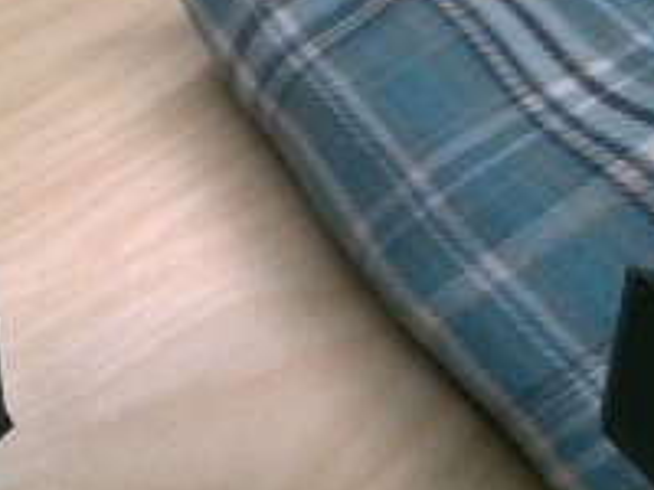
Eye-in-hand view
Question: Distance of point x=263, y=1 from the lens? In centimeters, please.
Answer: ~15.5 cm

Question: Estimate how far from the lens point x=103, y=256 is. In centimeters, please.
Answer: ~15.0 cm

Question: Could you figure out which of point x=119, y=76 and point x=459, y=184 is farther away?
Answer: point x=119, y=76

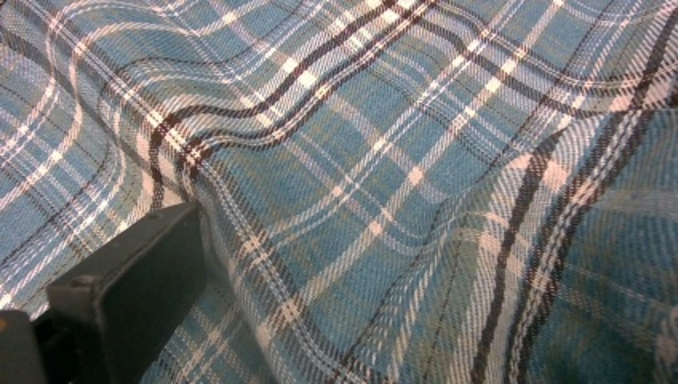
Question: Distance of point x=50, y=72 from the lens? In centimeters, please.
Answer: ~12.7 cm

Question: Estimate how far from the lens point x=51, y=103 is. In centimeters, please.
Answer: ~12.4 cm

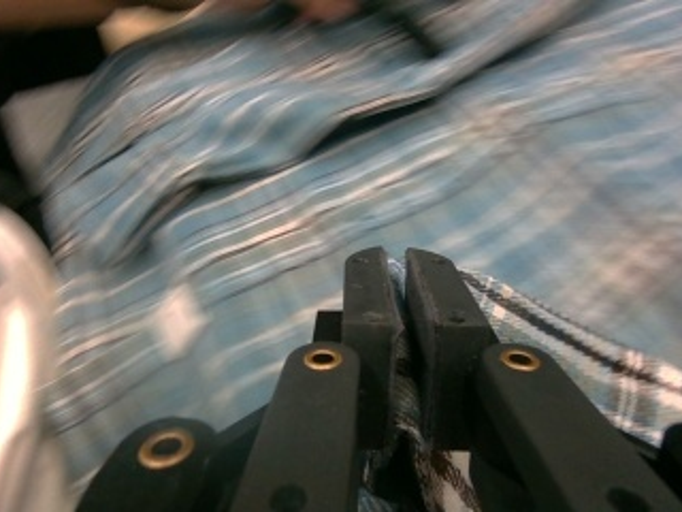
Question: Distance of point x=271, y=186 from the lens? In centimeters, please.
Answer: ~25.9 cm

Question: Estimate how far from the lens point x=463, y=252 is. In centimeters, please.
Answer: ~22.3 cm

